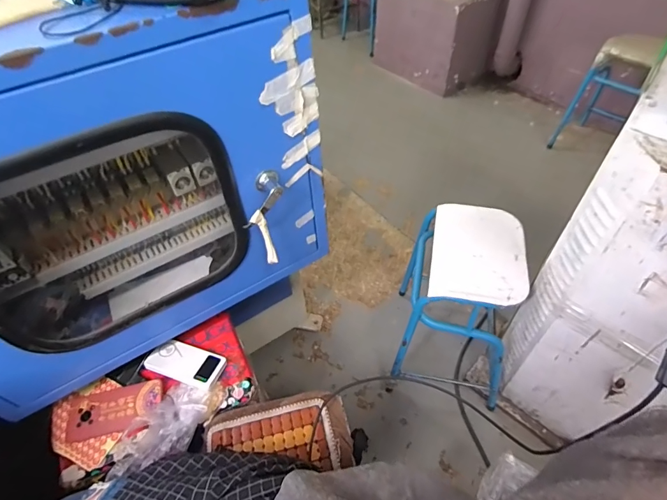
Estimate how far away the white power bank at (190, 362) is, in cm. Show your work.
Opposite edges: (152, 352), (220, 375)
True size ≈ 14.3 cm
Size in pixels = √((220 − 152)² + (375 − 352)²) = 72 px
Focal length ≈ 390 px
Distance from the camera = focal length × true size ÷ size in pixels = 390 × 14.3 ÷ 72 = 77.5 cm
